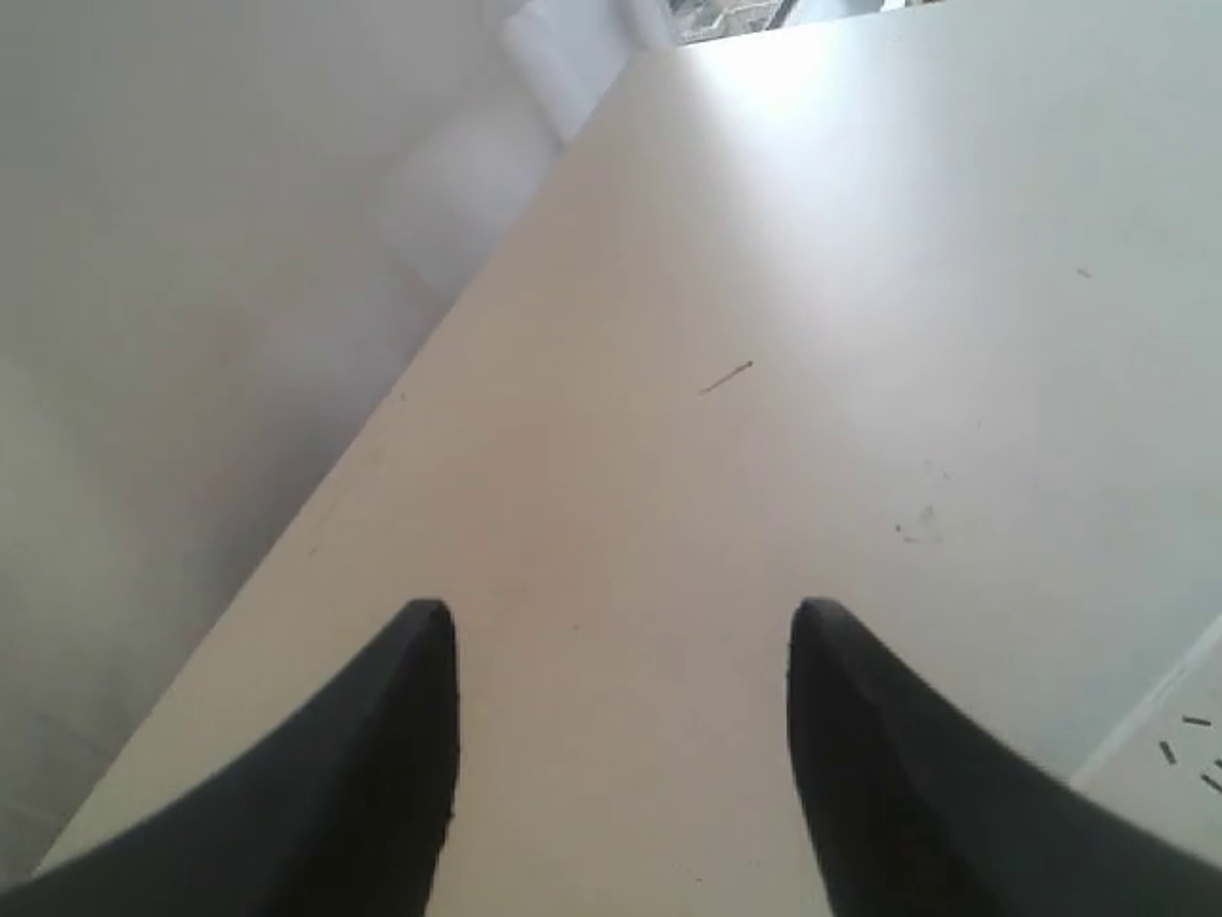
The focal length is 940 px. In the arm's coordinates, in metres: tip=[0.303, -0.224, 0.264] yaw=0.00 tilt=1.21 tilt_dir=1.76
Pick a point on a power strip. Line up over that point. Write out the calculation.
Power strip: pixel (1177, 746)
Going straight down, the gripper lands: below the picture
Gap right in the picture ≈ 0.079 m
Gap up in the picture ≈ 0.074 m
Picture right, in the arm's axes = (cos(yaw), sin(yaw)) = (cos(0.00), sin(0.00)) = (1.000, 0.000)
Picture up, in the arm's axes = (-sin(yaw), cos(yaw)) = (0.000, 1.000)
Move = gap right × picture right + gap up × picture up = 0.079 × (1.000, 0.000) + 0.074 × (0.000, 1.000) = (0.079, 0.074) m
New position = tip + move = (0.303, -0.224) + (0.079, 0.074) = (0.382, -0.150) m
Distance to move = √(0.079² + 0.074²) = 0.108 m
Lined up before moving (within 0.02 m)? 0.108 ≥ 0.02, so no
